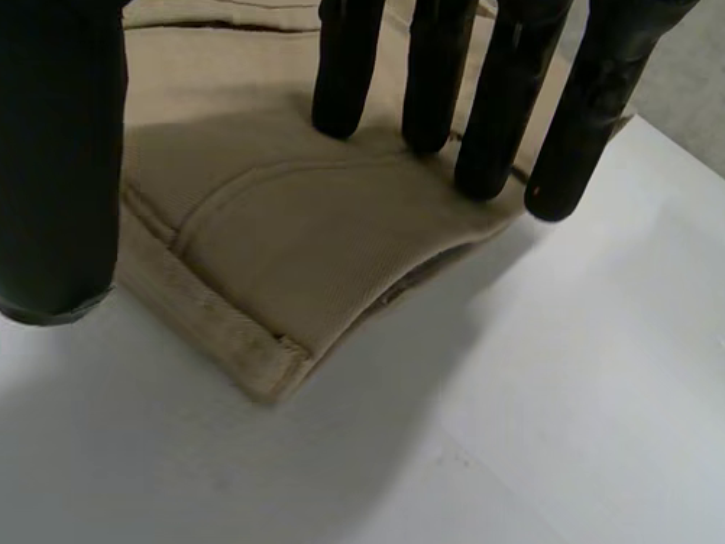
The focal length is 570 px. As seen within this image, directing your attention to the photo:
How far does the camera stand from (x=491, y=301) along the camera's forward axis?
20.4cm

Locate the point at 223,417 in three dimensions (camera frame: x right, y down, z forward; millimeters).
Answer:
(-30, 32, 123)

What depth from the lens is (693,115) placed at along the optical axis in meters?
0.56

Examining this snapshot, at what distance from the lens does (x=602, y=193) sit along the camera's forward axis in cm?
34.2

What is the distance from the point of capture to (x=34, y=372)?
11.0cm

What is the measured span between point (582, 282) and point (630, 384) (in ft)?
0.17

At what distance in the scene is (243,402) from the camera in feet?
0.41

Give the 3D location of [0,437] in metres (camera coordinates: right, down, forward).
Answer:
(-0.065, 0.030, 0.100)

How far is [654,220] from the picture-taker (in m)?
0.35

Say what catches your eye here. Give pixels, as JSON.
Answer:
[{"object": "trousers", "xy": [278, 227]}]

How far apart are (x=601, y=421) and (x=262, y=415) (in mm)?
117

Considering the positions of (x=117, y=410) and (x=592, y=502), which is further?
(x=592, y=502)

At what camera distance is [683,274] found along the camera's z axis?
0.31 meters

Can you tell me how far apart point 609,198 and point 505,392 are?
0.695 feet

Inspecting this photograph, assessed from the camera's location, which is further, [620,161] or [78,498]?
[620,161]

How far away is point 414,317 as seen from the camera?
17.6 cm

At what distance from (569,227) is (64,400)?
24.1 cm
